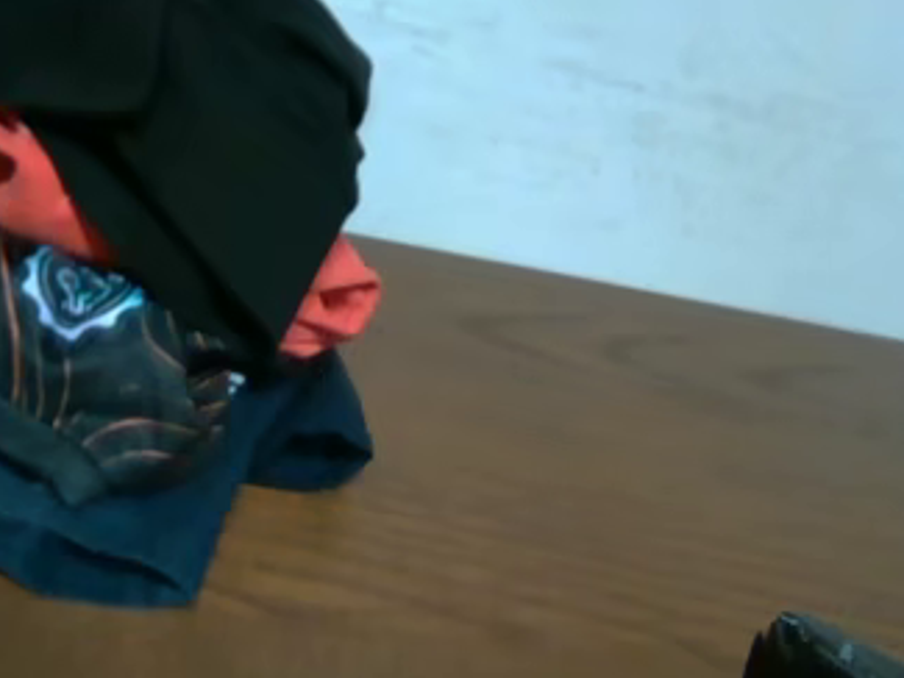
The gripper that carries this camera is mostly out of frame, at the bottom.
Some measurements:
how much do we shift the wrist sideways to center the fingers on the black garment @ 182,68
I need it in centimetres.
5.0 cm left

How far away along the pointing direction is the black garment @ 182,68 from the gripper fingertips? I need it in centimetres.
Around 25.0 cm

